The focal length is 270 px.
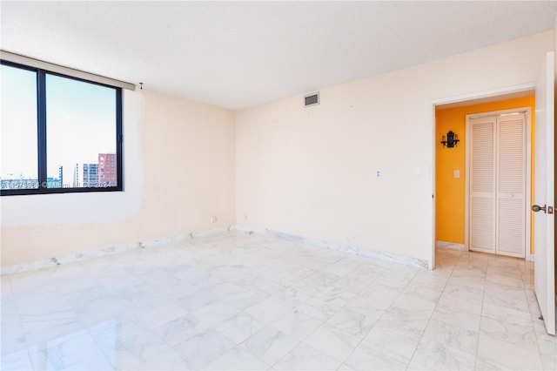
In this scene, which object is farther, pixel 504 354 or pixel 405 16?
pixel 405 16

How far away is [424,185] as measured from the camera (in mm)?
3361

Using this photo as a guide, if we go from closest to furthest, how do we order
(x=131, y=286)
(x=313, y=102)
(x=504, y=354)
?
(x=504, y=354)
(x=131, y=286)
(x=313, y=102)

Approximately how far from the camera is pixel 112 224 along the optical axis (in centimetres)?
405

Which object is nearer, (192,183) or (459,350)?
(459,350)

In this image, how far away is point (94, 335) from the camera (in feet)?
6.51

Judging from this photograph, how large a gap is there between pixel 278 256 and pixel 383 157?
81.8 inches

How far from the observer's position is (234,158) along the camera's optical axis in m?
5.81

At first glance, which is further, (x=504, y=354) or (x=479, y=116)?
(x=479, y=116)

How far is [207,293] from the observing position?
106 inches

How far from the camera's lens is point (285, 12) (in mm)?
2311

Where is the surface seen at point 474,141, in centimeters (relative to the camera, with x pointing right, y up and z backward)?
(300, 67, -407)

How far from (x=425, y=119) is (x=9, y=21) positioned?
14.6 feet

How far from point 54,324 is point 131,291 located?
0.67m

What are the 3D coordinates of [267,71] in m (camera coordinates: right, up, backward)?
(-0.15, 1.54, -3.61)

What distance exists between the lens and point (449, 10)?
7.49 feet

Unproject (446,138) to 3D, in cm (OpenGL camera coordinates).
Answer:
(269, 76, -427)

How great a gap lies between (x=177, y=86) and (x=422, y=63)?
3508mm

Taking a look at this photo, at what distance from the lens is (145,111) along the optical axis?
4363mm

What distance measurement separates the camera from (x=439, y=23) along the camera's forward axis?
247cm

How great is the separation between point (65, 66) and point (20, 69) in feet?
1.50

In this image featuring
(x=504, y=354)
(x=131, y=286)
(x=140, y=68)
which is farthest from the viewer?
(x=140, y=68)

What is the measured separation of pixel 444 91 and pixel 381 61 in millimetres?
837
